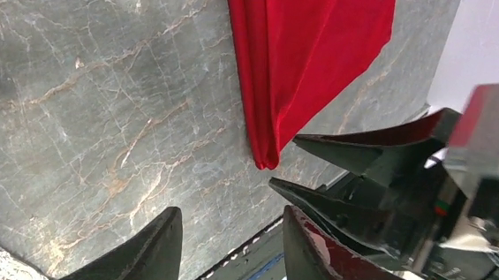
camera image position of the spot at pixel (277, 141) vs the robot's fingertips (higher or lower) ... higher
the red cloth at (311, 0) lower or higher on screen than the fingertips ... higher
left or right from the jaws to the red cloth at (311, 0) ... right
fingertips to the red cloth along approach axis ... 190 millimeters
